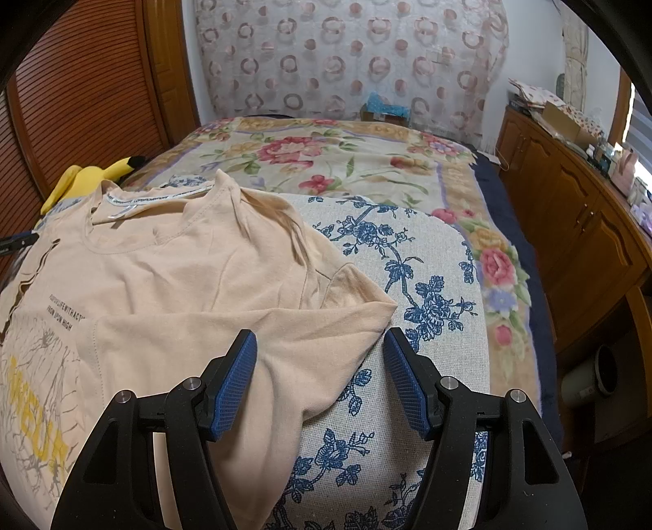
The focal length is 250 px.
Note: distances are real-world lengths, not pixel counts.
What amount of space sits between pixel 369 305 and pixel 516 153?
1.78 meters

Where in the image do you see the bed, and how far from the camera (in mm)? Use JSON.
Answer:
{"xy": [432, 261], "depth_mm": 152}

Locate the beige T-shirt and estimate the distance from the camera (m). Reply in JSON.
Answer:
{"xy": [196, 277], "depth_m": 0.143}

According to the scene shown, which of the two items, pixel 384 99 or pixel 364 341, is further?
pixel 384 99

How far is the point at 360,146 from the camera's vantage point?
2.866 ft

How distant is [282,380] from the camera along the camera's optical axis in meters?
0.10

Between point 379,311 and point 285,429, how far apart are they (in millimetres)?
71

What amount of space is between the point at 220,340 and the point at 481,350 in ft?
0.46

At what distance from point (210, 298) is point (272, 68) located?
195.3 cm

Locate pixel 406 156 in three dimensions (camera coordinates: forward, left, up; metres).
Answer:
(0.827, -0.324, 0.420)

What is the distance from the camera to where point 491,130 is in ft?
4.25

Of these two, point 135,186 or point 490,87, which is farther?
point 490,87

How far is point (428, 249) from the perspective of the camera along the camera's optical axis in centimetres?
15.8

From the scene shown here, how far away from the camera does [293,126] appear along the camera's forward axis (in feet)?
3.38

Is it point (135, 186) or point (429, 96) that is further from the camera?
point (429, 96)

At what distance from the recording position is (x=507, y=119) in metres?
1.15

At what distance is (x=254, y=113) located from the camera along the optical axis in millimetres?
1683

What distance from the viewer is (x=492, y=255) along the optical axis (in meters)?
0.51

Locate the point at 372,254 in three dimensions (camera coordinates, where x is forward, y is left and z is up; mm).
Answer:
(156, -34, 10)
